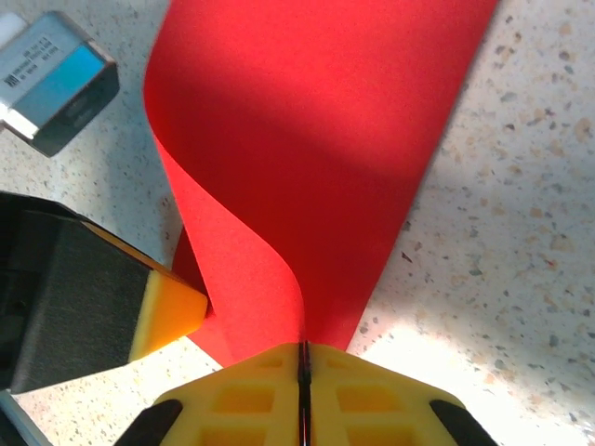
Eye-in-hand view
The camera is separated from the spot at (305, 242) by 135 mm.
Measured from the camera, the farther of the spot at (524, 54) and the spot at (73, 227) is the spot at (73, 227).
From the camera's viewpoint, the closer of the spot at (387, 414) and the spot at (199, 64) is the spot at (387, 414).
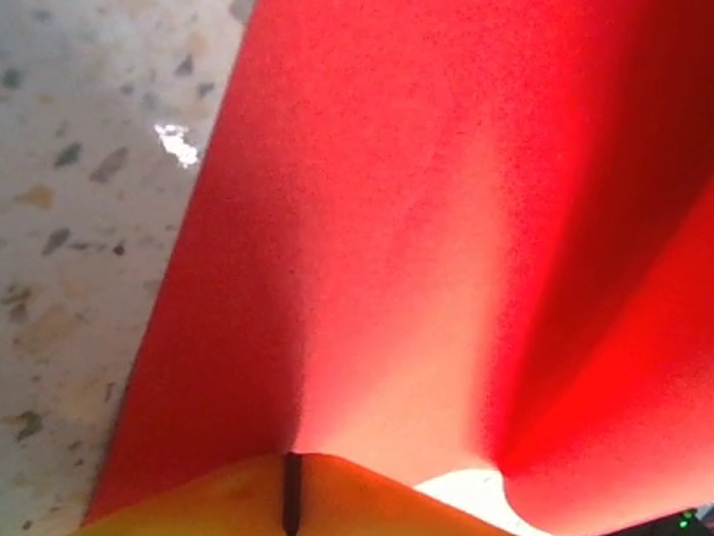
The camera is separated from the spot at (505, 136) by 76 mm.
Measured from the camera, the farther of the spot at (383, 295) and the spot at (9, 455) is the spot at (383, 295).
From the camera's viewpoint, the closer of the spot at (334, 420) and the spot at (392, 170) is the spot at (392, 170).
